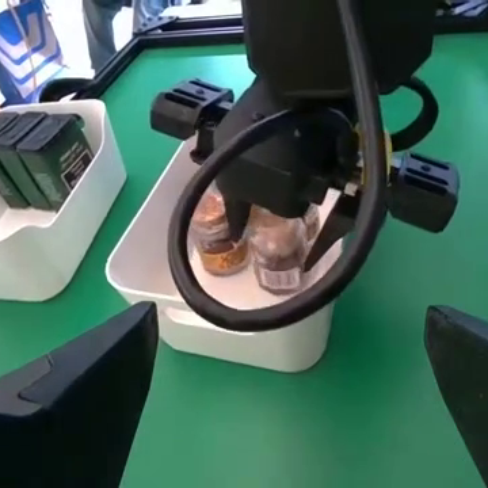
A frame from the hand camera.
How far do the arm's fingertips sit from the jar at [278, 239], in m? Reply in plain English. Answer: I estimate 0.19 m.
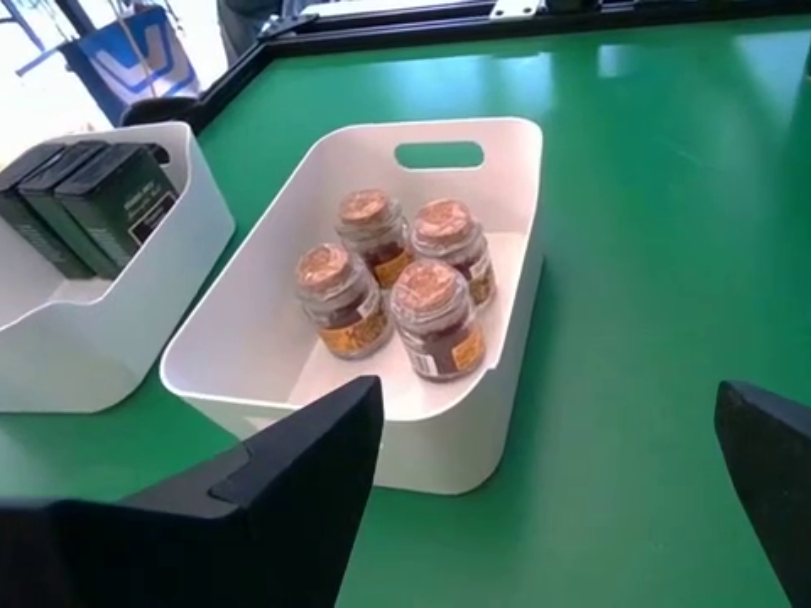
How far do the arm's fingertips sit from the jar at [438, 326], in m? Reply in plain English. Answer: I estimate 0.15 m.
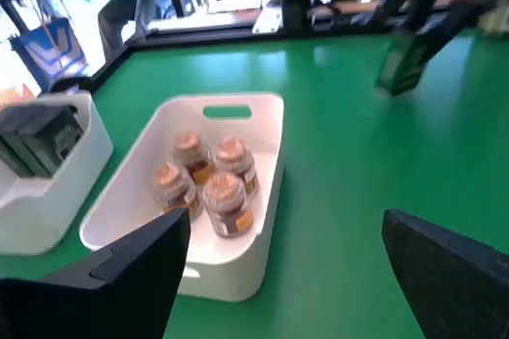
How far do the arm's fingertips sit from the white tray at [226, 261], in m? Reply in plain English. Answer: I estimate 0.11 m.
